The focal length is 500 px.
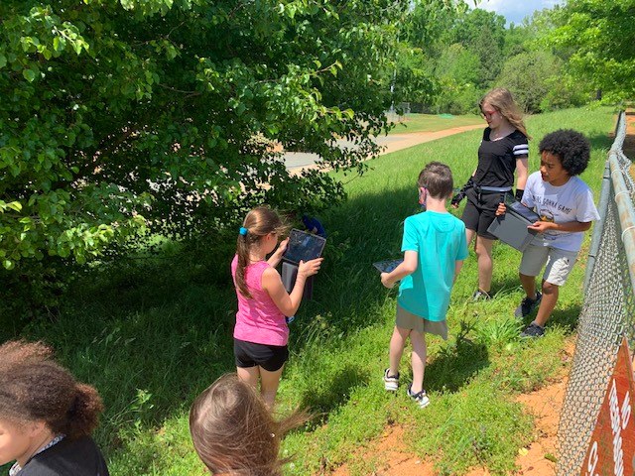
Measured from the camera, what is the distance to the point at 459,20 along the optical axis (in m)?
5.12

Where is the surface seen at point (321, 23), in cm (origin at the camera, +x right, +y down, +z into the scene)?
(4, -190, 443)

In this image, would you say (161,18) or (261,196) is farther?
(261,196)

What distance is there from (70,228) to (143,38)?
1.76m

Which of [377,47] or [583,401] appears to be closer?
[583,401]

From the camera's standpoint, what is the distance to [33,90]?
10.2 ft

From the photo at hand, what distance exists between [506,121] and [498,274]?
1657 millimetres

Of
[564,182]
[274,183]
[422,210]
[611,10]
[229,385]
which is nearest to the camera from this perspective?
[229,385]

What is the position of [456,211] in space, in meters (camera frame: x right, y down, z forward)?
(1.92, -0.36, 6.91)

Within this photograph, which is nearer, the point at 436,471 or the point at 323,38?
the point at 436,471

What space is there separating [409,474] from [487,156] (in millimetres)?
2645

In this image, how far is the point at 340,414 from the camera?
3.32m

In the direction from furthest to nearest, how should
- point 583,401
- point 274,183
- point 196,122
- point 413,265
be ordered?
point 274,183 → point 196,122 → point 413,265 → point 583,401

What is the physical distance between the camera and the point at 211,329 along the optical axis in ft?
15.5

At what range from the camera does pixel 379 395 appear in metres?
3.40

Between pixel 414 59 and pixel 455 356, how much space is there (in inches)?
119

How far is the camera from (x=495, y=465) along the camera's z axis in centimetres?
273

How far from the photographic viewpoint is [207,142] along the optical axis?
394 cm

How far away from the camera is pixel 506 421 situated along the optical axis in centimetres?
295

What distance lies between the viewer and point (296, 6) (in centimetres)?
350

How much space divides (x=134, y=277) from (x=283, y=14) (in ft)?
12.3

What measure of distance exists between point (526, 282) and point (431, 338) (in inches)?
34.7

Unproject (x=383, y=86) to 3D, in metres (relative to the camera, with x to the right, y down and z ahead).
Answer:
(0.67, -1.53, 5.08)
